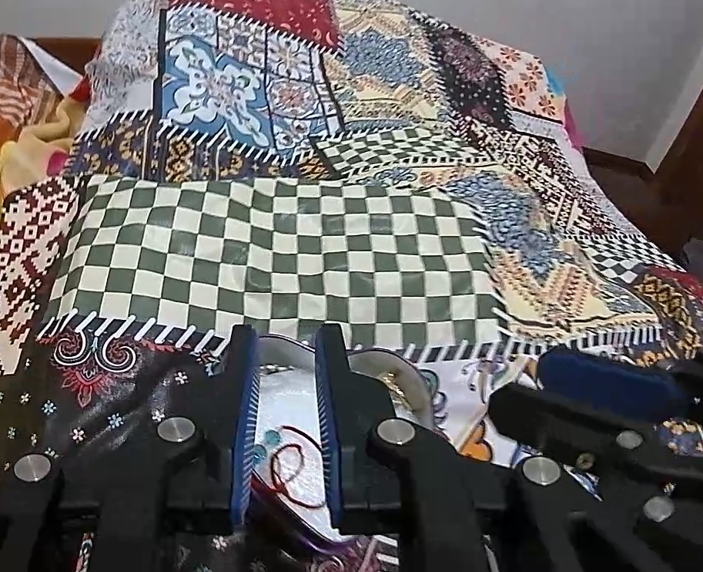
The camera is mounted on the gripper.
between the spot at (689, 136) and the spot at (698, 262) which is further from camera The spot at (689, 136).
How far away from the viewer does the spot at (583, 38) sit? 147.9 cm.
how far away is the spot at (383, 284) from the camera in this shot 27.0 cm.
